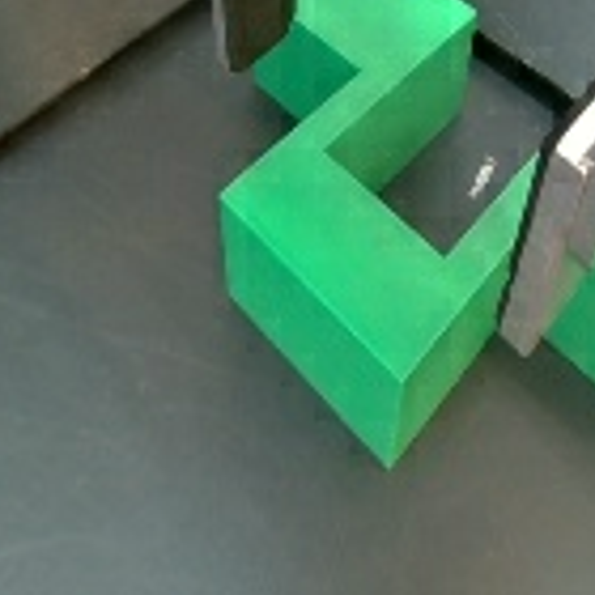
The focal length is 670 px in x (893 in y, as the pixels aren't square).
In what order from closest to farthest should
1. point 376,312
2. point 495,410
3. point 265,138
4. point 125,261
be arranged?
point 376,312
point 495,410
point 125,261
point 265,138

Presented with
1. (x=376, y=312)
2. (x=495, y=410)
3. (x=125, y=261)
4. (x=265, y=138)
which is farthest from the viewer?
(x=265, y=138)

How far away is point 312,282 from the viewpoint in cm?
15.6

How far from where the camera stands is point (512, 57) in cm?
23.4

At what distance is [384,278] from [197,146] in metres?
0.092

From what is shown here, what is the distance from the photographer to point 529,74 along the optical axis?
23.8 centimetres

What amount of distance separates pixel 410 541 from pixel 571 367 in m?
0.061

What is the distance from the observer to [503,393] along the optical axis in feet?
0.579

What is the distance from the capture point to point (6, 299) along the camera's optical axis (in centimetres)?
19.3

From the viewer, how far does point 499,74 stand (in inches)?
9.50

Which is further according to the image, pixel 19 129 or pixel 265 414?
pixel 19 129

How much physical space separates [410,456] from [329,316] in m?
0.036

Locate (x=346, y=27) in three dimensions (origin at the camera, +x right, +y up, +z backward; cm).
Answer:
(1.5, 6.3, -20.5)

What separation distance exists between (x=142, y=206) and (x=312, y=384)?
0.073 meters

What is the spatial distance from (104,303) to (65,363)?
0.017 metres

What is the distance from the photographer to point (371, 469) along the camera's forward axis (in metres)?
0.166

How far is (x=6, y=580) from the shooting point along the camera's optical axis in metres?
0.154

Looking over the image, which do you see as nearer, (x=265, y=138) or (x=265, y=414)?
(x=265, y=414)

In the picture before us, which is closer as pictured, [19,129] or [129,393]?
[129,393]

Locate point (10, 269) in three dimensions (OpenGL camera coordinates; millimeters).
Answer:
(-83, 6, -198)

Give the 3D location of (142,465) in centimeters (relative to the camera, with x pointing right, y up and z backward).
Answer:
(-3.8, -3.1, -16.7)

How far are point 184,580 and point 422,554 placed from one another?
0.181 feet

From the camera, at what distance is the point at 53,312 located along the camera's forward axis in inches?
7.49
